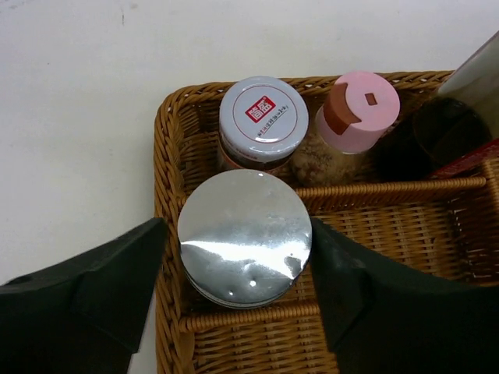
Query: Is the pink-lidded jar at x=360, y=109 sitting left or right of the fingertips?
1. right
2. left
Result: 1
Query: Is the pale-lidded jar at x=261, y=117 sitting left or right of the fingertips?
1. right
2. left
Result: 1
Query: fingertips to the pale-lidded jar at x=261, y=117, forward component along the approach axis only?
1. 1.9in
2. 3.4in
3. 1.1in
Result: 2
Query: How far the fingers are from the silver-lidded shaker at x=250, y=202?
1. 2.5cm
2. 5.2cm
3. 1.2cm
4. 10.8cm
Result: 1
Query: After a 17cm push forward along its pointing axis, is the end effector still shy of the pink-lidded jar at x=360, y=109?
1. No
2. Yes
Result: 1
